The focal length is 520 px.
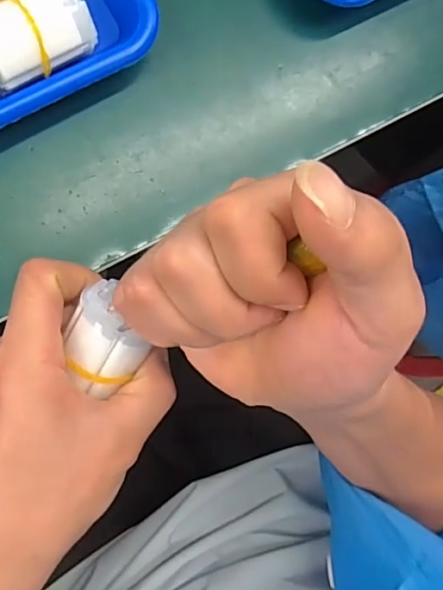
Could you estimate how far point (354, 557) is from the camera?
309 mm

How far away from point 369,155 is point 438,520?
0.483 metres

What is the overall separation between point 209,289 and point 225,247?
0.016 meters

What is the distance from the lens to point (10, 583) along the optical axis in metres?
0.210

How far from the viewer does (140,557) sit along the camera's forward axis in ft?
1.248

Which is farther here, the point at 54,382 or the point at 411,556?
the point at 411,556

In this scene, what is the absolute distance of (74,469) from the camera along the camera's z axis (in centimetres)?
20.9

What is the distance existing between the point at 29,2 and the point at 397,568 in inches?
13.03

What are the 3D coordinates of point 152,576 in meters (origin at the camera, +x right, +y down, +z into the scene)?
(-0.048, 0.188, 0.365)

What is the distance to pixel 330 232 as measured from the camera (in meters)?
0.134

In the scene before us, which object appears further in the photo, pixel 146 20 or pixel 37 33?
pixel 146 20

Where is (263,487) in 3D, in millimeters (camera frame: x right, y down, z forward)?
(30, 143, 408)

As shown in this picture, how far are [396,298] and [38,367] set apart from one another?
0.137 metres

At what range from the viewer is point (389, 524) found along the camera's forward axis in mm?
290

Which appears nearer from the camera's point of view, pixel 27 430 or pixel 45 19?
pixel 27 430

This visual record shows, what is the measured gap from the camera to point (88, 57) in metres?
0.268

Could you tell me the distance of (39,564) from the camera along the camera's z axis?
213 mm

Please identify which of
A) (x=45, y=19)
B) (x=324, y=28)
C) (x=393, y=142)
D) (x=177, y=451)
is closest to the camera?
(x=45, y=19)

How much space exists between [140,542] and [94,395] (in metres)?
0.208

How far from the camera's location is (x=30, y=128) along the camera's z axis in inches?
11.05

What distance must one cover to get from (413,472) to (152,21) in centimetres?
27.8

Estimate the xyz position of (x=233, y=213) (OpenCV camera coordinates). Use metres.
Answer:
(0.003, -0.024, 0.146)

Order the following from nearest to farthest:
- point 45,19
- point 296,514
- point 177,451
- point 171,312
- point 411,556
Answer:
point 171,312 < point 45,19 < point 411,556 < point 296,514 < point 177,451
